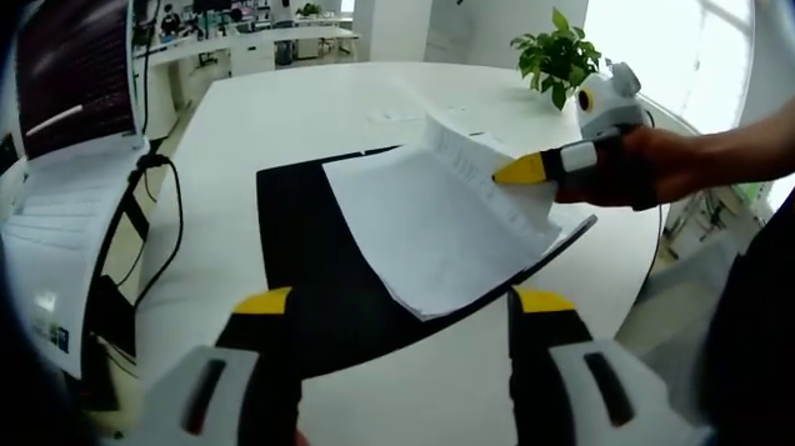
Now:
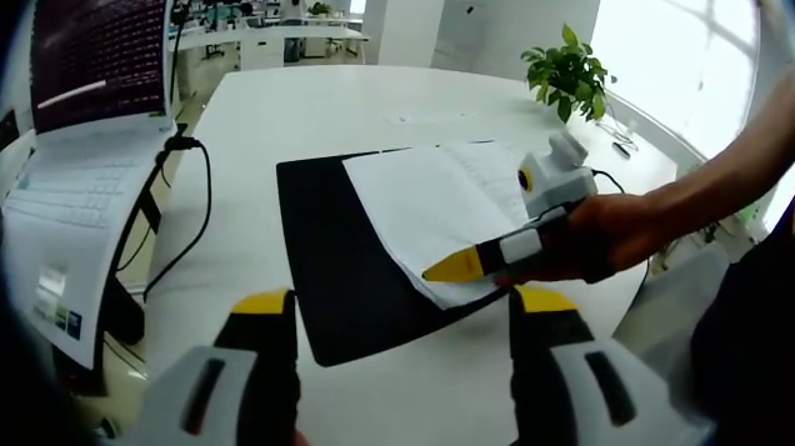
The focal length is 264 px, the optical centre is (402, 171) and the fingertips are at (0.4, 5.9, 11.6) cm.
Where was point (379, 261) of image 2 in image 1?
[358, 267]
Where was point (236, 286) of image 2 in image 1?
[218, 297]
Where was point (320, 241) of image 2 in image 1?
[297, 250]
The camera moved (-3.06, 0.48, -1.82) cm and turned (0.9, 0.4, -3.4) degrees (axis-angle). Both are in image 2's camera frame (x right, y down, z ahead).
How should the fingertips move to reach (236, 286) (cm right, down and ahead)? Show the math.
Match in image 1: (218, 297)
Lens distortion: too large to triangulate
Depth by eye: about 21.6 cm
Right of the camera: about -17.2 cm
Down from the camera: about 12.0 cm
From the fingertips = (right, down, depth) - fingertips = (-17.2, 12.0, 21.6) - (0.4, 5.9, 11.6) = (-17.6, 6.1, 10.0) cm
If I closed now, would that point be between the fingertips? no
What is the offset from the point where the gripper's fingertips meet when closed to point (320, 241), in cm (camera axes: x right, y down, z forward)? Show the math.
Match in image 1: (297, 250)
Lens distortion: too large to triangulate
Depth by eye: about 29.2 cm
Right of the camera: about -9.6 cm
Down from the camera: about 8.3 cm
From the fingertips = (right, down, depth) - fingertips = (-9.6, 8.3, 29.2) - (0.4, 5.9, 11.6) = (-10.0, 2.4, 17.6) cm
If I closed now, would that point be between the fingertips? no
